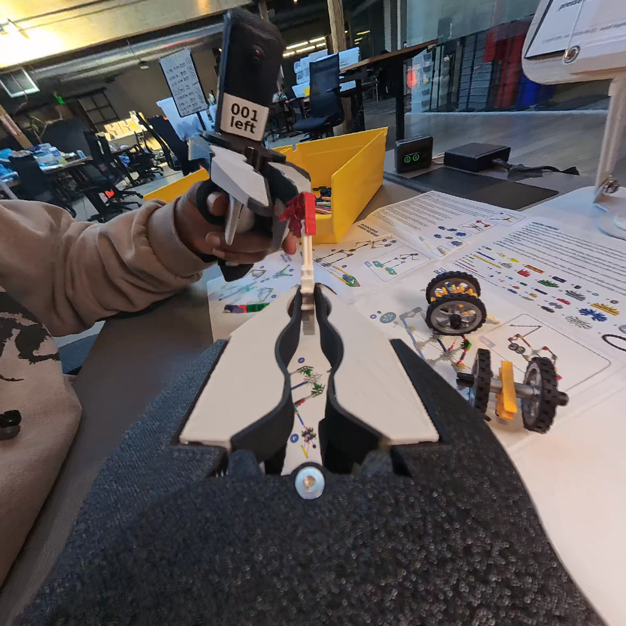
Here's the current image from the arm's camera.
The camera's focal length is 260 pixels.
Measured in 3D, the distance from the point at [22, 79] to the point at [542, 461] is 333.0 inches.
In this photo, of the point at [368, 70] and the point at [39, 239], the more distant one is the point at [368, 70].
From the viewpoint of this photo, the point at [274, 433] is 2.8 inches away.
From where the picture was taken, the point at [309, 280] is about 5.1 inches away.
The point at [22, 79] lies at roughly 190.7 inches from the camera.
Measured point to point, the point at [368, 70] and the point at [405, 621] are 151.9 inches apart.
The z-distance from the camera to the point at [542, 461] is 6.1 inches.
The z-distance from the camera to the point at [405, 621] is 1.4 inches.
